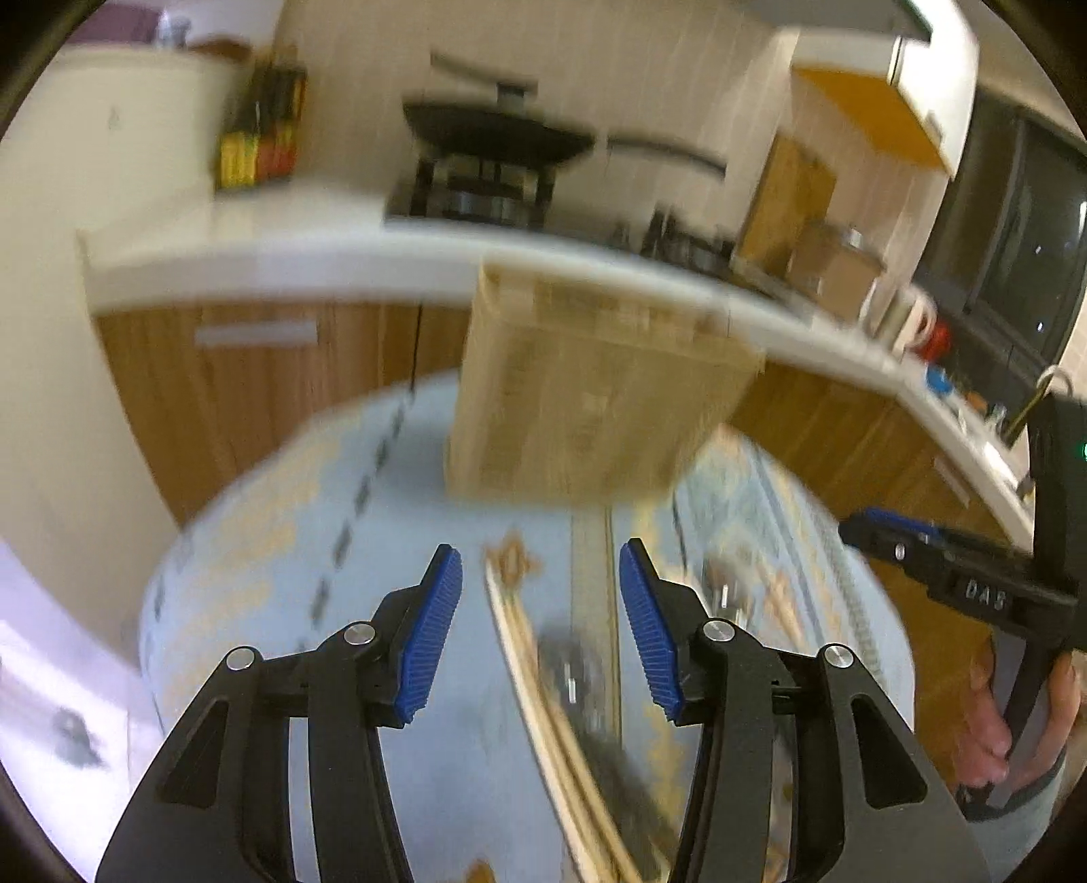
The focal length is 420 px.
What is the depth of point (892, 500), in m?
0.78
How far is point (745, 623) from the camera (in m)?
0.27
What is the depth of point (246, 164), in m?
0.41
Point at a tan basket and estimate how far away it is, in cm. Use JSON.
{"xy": [594, 394], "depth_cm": 23.2}
